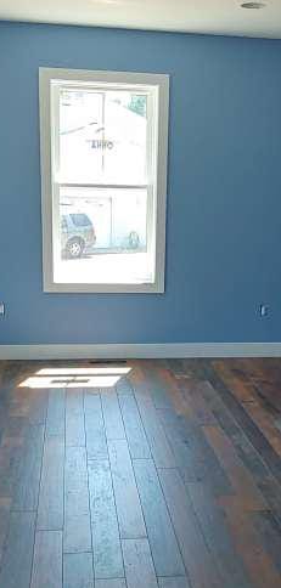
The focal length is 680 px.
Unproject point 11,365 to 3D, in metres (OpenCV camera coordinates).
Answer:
(-1.01, 0.57, 5.41)

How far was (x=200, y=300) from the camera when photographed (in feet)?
18.6

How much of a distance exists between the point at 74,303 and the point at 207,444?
2133 mm

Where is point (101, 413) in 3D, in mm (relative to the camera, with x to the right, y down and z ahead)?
(-246, 769, 4302)

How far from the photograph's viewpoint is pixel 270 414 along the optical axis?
4.35 metres

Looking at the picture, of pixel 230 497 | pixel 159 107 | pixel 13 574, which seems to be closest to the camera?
pixel 13 574

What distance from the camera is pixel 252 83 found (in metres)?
5.48

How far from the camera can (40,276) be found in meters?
5.52

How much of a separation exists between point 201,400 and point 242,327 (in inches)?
52.1

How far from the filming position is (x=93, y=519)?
296 centimetres

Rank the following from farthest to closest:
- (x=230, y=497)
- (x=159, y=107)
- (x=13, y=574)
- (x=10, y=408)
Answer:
(x=159, y=107) → (x=10, y=408) → (x=230, y=497) → (x=13, y=574)

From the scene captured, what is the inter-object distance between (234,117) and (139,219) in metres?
1.08

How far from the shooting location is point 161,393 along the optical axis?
4.76 m

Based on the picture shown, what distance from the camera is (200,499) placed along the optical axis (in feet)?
10.3

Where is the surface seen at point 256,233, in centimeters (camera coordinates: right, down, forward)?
(95, -48, 565)

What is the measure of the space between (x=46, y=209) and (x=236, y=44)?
1.92 metres

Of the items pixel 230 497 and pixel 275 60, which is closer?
pixel 230 497

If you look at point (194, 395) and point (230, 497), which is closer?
point (230, 497)

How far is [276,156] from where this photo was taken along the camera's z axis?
18.3ft

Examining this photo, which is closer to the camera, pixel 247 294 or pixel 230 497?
pixel 230 497

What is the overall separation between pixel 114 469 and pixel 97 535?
26.2 inches

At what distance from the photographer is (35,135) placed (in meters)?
5.36

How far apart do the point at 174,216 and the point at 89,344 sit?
1241mm
